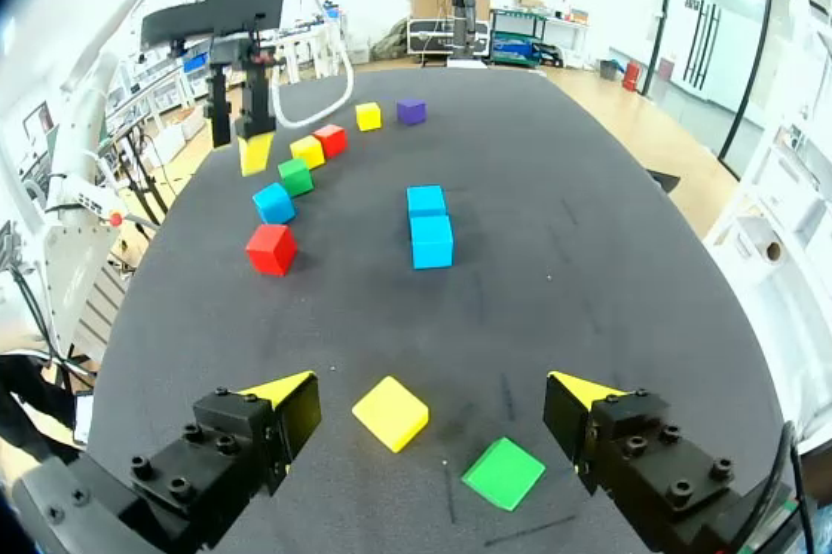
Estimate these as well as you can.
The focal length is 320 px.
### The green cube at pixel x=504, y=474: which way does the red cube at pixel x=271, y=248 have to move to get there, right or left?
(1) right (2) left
1

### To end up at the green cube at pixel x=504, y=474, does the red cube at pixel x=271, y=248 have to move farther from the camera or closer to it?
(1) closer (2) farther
1

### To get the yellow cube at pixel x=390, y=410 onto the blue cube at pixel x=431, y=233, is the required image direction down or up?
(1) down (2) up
2

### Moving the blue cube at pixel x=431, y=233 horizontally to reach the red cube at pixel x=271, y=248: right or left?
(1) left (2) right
1

